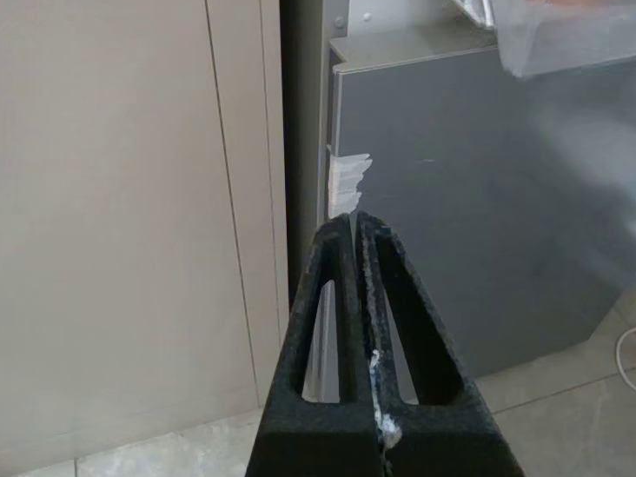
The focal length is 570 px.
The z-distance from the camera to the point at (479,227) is 74.5cm.
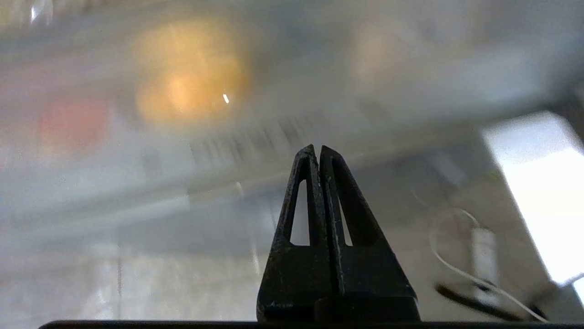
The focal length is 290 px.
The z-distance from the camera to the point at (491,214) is 94.2cm.
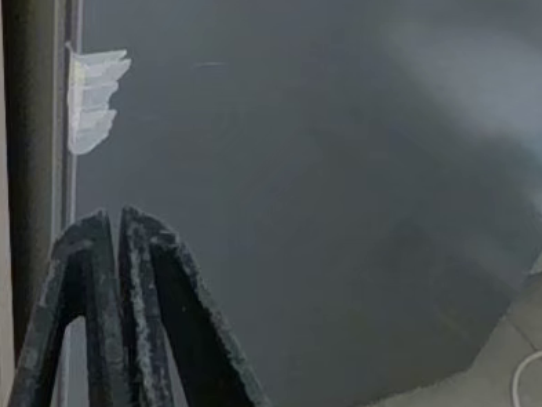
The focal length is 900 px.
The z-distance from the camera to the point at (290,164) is 82.1cm.
